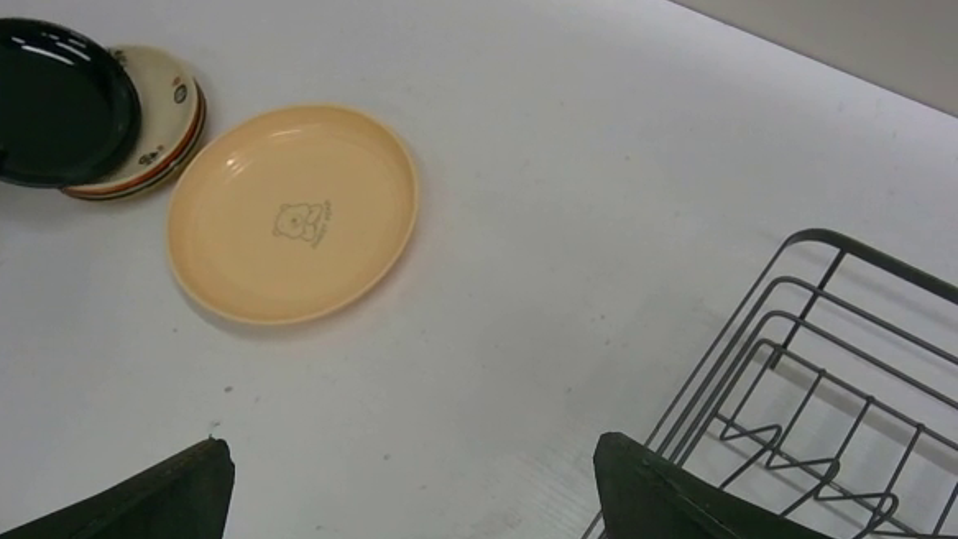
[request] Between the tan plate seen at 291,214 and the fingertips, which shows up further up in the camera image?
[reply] The tan plate seen at 291,214
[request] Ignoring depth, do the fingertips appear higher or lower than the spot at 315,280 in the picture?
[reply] Lower
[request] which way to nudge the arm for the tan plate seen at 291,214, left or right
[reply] Left
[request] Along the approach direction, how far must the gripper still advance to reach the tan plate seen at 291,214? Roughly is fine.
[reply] 35 cm
